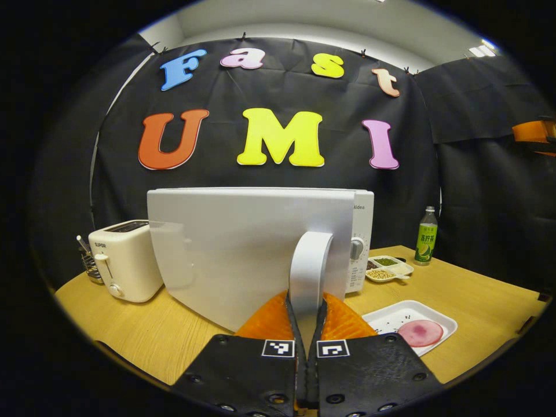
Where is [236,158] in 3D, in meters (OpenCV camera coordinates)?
(-0.158, -0.208, 0.652)

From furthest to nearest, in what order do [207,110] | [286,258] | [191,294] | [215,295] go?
[207,110] > [191,294] > [215,295] > [286,258]

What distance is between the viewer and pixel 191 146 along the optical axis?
2.020 ft

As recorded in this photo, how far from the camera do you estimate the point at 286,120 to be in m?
0.672

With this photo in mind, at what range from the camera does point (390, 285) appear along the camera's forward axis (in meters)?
0.335

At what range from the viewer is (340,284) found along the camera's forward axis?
0.135 m

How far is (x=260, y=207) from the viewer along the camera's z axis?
0.149 metres

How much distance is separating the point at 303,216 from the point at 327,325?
0.288 feet

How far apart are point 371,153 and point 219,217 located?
734 millimetres

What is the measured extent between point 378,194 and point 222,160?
636 millimetres

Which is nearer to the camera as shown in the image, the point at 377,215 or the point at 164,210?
the point at 164,210

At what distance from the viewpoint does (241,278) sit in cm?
16.7

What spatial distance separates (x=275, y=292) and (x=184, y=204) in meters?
0.140

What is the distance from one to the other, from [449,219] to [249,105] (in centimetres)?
114.7

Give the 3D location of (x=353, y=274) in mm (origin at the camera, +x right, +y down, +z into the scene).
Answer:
(139, 143, 308)

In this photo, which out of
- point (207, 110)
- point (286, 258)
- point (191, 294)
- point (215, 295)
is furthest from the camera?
point (207, 110)

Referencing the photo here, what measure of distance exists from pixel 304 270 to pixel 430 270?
19.78 inches

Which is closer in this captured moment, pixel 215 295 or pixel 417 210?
pixel 215 295

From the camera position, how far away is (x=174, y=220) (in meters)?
0.201

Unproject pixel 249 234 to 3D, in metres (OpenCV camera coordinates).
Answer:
(-0.024, 0.025, 0.156)

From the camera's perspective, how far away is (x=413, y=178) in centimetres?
69.1

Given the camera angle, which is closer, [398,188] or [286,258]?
[286,258]

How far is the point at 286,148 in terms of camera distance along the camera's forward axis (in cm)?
67.0
